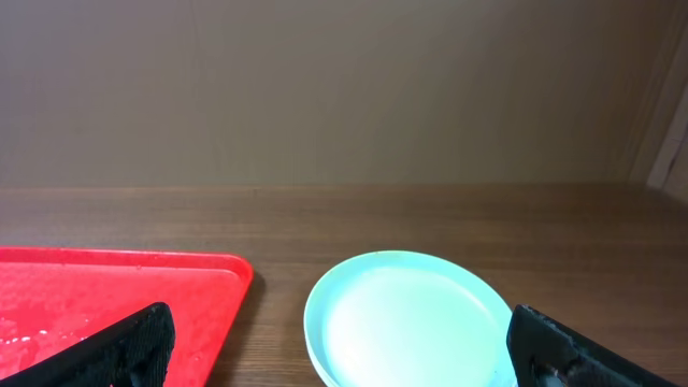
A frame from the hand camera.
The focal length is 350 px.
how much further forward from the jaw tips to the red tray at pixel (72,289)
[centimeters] 22.4
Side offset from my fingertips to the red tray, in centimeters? left 29.4
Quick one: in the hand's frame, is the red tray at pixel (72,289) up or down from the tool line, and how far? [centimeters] down 18.2
